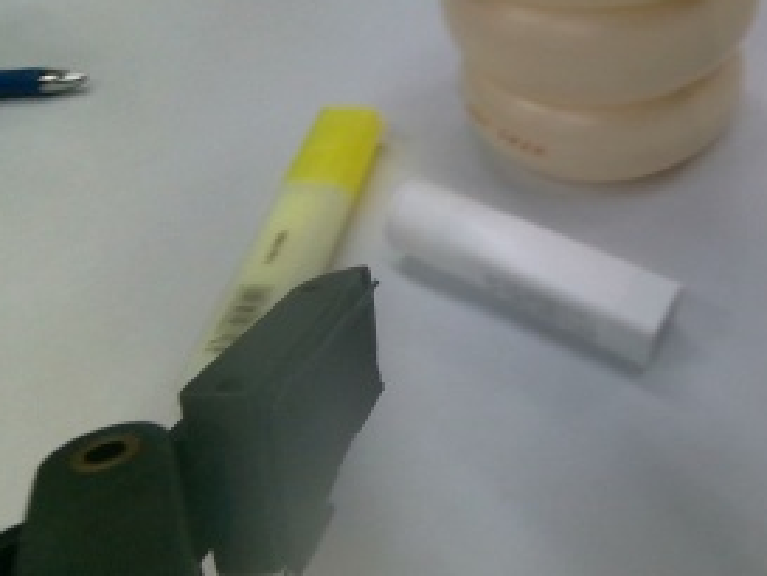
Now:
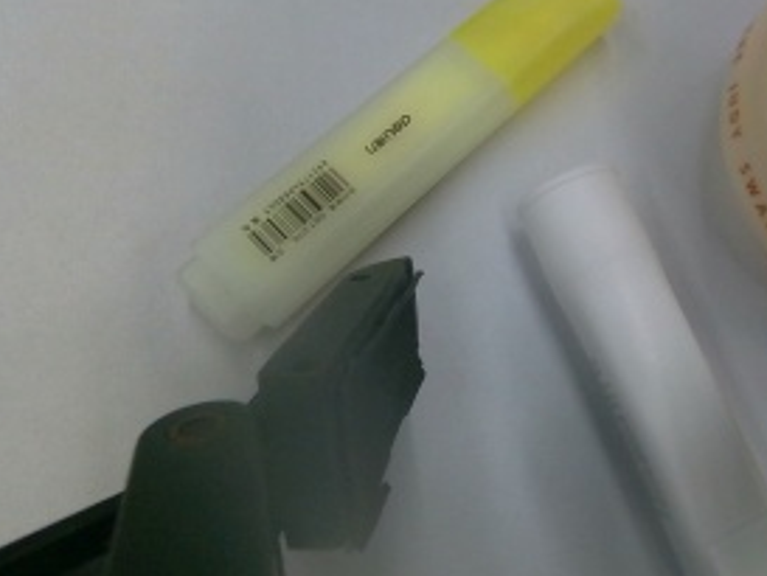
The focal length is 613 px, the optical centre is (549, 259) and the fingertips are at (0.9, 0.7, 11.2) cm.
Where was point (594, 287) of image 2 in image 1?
[459, 234]
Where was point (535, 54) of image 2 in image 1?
[343, 161]
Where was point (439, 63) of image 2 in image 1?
[286, 196]
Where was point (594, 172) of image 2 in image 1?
[415, 182]
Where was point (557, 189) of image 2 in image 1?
[398, 206]
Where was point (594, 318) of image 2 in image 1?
[471, 251]
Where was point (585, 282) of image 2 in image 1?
[447, 237]
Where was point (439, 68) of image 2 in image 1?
[288, 199]
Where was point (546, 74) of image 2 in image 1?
[358, 170]
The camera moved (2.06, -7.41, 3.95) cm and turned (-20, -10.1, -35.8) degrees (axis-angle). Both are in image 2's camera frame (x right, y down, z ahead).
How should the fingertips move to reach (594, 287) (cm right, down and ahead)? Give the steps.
Same point in image 1: (459, 234)
Lens distortion: small
Corrected for the turn = (459, 234) rotated by (20, 10.1, 35.8) degrees = (662, 3)
Disparity in y = 3 − 287 = -284 px
Pixels from centre = 3 − 259 = -256 px
Depth = (focal length × move down − pixels from centre × move ahead) / disparity = (613 × (-7.41) − (-256) × 3.95) / (-284) = (-4542.33 − (-1011.2)) / (-284) = -3531.13 / (-284) = 12.4 cm
Right of the camera = (x − centre x) × depth / focal length = (594 − 549) × 12.4 / 613 = 0.9 cm
Down from the camera = (y − centre y) × depth / focal length = (287 − 259) × 12.4 / 613 = 0.6 cm
Offset = (right, down, depth) − fingertips = (0.9, 0.6, 12.4) − (0.9, 0.7, 11.2) = (0.0, -0.1, 1.2) cm
Between the fingers? maybe
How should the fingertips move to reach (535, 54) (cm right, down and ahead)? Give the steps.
Same point in image 1: (343, 161)
Lens distortion: small
Corrected for the turn = (343, 161) rotated by (20, 10.1, 35.8) degrees = (606, -147)
Disparity in y = -147 − 54 = -201 px
Pixels from centre = -147 − 259 = -406 px
Depth = (focal length × move down − pixels from centre × move ahead) / disparity = (613 × (-7.41) − (-406) × 3.95) / (-201) = (-4542.33 − (-1603.7)) / (-201) = -2938.63 / (-201) = 14.6 cm
Right of the camera = (x − centre x) × depth / focal length = (535 − 549) × 14.6 / 613 = -0.3 cm
Down from the camera = (y − centre y) × depth / focal length = (54 − 259) × 14.6 / 613 = -4.9 cm
Offset = (right, down, depth) − fingertips = (-0.3, -4.9, 14.6) − (0.9, 0.7, 11.2) = (-1.2, -5.6, 3.4) cm
Between the fingers? no
